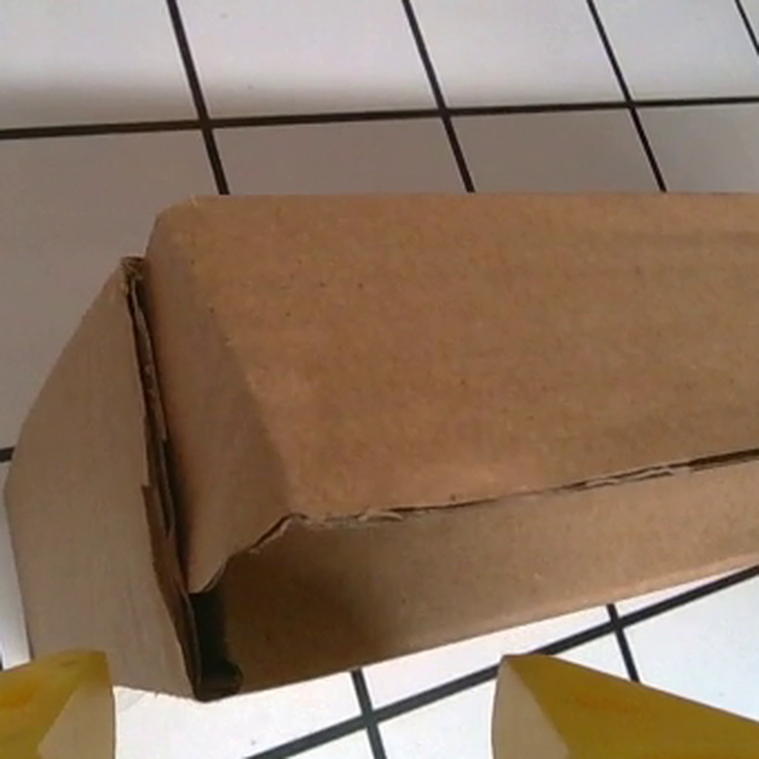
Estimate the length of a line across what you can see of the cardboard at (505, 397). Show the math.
Actual size ≈ 5.9 cm
Endpoints: (504, 198), (508, 625)
Size in pixels = sqrt((508 - 504)^2 + (625 - 198)^2) = 427 px
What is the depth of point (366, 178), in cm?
31.8
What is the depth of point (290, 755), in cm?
24.9
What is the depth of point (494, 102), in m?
0.352
